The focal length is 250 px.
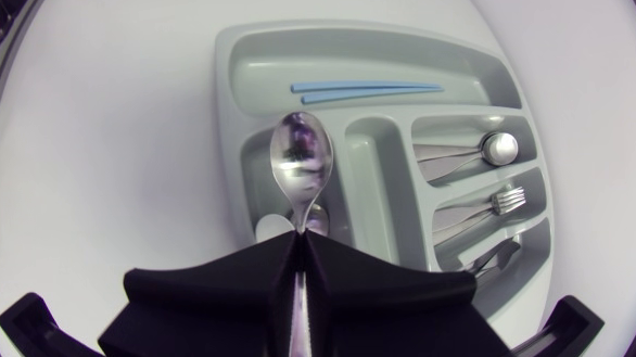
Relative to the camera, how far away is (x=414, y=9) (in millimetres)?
285

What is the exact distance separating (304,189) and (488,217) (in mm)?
243

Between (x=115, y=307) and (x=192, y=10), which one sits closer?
(x=115, y=307)

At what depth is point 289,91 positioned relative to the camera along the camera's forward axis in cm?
19.2

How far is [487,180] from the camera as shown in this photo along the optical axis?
0.22m

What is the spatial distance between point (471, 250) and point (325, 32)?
23.1 cm

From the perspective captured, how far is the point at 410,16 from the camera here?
0.902ft

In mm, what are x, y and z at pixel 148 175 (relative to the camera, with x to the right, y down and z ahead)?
(-122, -1, 148)

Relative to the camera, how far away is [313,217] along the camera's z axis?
0.16m

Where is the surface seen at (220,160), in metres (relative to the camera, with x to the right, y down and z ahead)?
(-0.069, -0.013, 0.167)

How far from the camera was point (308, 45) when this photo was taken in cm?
18.3

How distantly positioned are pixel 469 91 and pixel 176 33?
35.2 cm

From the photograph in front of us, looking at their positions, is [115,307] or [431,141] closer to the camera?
[115,307]

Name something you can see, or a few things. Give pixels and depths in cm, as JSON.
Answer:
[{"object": "fork", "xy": [477, 209], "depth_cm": 22.5}, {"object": "spoon", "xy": [301, 167], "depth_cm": 10.9}]

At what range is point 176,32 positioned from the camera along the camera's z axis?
0.567ft

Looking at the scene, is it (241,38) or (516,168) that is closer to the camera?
(241,38)

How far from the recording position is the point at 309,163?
0.11 metres

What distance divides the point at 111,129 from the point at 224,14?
15.1 centimetres
